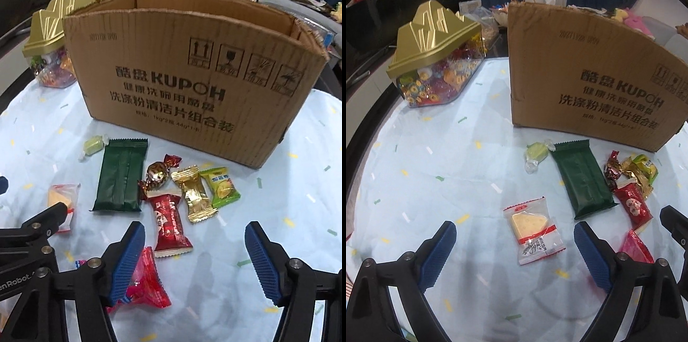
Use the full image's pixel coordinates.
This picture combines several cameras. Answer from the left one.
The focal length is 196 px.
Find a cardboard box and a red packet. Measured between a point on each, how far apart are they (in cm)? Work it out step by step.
Cardboard box: at (192, 87), depth ≈ 14.7 cm
Red packet: at (170, 223), depth ≈ 16.5 cm
Gap across the image ≈ 11.4 cm
Depth gap = 16.5 − 14.7 = 1.8 cm
Straight-line distance = √(gap across the image² + depth gap²) = √(11.4² + 1.8²) = 11.5 cm
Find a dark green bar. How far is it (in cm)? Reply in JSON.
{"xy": [122, 175], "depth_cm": 19.1}
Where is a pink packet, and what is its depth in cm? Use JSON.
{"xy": [144, 286], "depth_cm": 13.3}
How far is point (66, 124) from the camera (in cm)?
23.0
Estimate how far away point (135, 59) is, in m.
0.136
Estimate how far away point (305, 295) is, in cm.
5.0
